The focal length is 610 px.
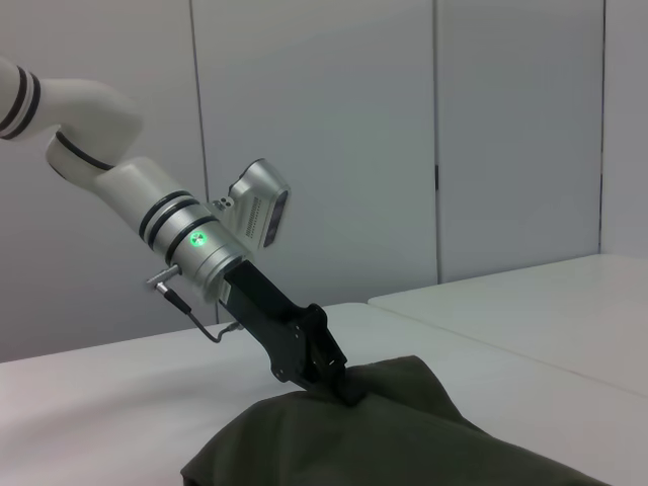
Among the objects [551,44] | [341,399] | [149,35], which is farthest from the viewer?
[551,44]

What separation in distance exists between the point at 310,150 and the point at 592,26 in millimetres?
601

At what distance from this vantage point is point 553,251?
1.216 metres

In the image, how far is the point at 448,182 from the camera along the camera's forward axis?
1.080 m

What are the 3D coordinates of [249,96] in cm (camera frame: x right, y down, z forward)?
(-13.2, -24.5, 101.3)

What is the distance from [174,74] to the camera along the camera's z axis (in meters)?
0.997

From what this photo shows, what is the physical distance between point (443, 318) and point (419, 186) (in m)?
0.287

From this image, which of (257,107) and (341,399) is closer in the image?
(341,399)

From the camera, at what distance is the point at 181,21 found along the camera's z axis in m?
0.981

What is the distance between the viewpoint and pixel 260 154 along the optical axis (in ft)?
3.378

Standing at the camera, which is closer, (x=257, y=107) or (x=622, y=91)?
(x=257, y=107)

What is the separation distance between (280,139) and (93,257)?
1.208 feet

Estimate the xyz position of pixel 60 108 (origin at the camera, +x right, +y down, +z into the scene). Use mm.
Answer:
(-222, -113, 511)

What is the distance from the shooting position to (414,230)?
42.49 inches

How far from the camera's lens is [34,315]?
40.66 inches

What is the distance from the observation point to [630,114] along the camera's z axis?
3.830ft

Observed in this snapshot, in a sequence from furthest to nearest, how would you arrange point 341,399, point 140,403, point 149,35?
point 149,35, point 140,403, point 341,399

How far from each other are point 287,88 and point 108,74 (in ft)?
0.922

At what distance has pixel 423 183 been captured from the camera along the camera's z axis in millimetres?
1067

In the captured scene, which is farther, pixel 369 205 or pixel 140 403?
pixel 369 205

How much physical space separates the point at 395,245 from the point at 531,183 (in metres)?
0.299

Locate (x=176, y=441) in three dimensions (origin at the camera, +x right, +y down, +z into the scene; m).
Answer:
(-0.128, 0.165, 0.518)

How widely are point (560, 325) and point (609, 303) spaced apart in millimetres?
147
